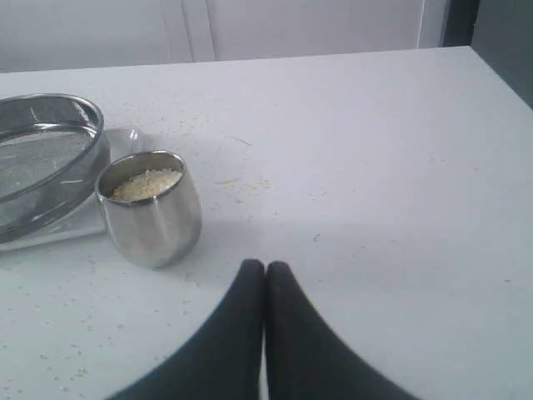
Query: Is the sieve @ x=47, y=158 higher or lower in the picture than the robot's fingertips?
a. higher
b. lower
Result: a. higher
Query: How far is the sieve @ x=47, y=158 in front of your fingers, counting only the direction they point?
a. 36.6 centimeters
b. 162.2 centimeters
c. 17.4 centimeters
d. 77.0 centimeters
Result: a. 36.6 centimeters
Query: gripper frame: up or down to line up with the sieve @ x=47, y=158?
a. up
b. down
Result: b. down
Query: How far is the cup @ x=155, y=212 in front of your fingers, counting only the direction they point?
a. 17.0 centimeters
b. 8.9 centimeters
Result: a. 17.0 centimeters
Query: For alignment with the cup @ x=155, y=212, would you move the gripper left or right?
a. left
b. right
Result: a. left
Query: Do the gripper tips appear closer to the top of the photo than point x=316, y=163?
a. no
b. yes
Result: a. no
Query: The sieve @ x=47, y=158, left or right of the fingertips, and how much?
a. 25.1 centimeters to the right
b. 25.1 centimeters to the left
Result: b. 25.1 centimeters to the left
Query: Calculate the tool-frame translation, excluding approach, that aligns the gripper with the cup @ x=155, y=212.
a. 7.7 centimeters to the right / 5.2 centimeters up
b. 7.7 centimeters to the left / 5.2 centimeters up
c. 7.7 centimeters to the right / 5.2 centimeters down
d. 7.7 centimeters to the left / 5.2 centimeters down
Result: d. 7.7 centimeters to the left / 5.2 centimeters down
